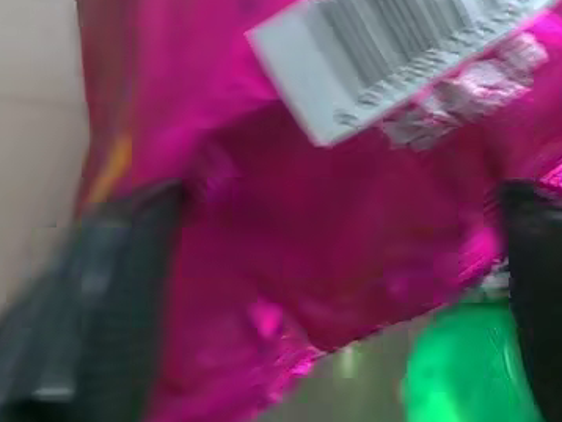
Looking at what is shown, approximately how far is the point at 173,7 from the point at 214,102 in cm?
2.6

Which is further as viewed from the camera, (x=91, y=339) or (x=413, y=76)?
(x=413, y=76)

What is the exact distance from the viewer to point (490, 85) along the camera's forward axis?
0.10m

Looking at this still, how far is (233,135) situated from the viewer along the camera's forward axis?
104 millimetres

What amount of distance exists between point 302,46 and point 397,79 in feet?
0.05

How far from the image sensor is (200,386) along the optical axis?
0.379 ft

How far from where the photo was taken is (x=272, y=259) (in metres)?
0.11

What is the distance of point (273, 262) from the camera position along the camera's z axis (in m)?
0.11

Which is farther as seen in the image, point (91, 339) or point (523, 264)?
point (523, 264)

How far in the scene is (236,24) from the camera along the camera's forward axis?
0.11 meters

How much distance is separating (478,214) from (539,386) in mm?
31

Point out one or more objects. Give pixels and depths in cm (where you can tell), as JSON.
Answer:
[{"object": "green bottle", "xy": [487, 405]}, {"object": "magenta snack packet", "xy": [314, 91], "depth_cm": 9.9}]

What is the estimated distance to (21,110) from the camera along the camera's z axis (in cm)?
18.6

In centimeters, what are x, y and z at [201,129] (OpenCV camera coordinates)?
(-1.3, -1.4, 10.4)

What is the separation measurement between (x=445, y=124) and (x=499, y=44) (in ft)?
0.05

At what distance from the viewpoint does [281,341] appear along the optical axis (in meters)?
0.12

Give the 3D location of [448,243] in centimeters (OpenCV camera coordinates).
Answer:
(2.9, 0.6, 10.9)
